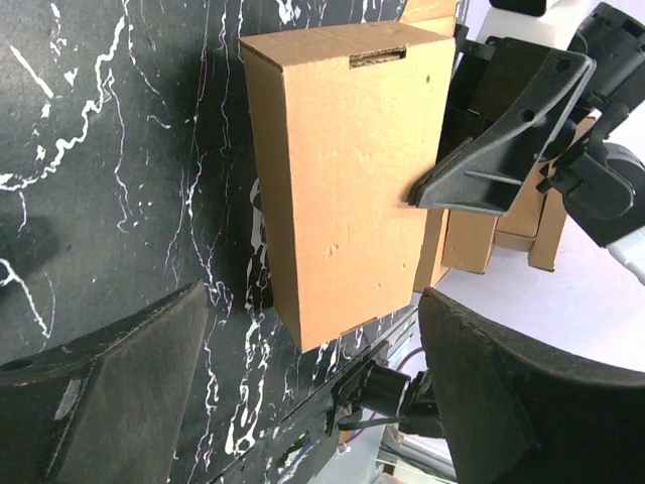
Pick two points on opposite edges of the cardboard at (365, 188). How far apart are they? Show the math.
Real size ~ 18.2 cm
Opposite edges: (345, 26), (382, 315)
Size in the image = sqrt((382 - 345)**2 + (315 - 26)**2) = 291 px
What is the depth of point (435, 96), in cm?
19.6
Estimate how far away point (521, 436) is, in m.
0.073
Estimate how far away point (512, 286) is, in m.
0.722
